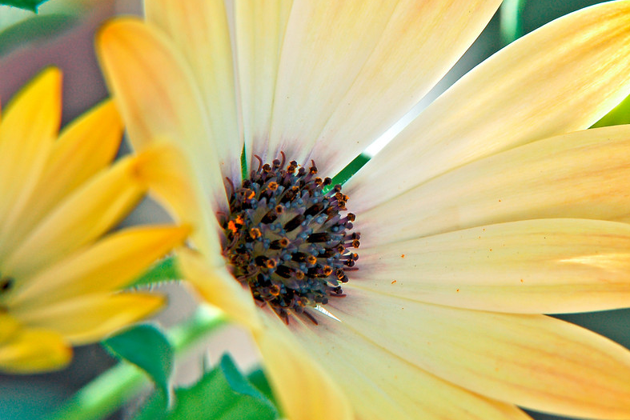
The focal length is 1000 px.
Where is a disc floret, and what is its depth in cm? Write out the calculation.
Pixel: (289, 238)
Edge pixels: (273, 161), (313, 321)
Size in the image = √((313 - 273)² + (321 - 161)²) = 165 px
True size ≈ 1.4 cm
Distance = focal length · true size / size in the image = 1000 · 1.4 / 165 = 8.5 cm
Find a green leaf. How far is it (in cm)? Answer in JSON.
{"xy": [514, 10], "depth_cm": 9.0}
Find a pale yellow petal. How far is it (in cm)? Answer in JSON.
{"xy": [561, 184], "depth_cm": 7.6}
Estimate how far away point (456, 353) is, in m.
0.072
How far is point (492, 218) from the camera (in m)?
0.079
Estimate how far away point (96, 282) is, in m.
0.054
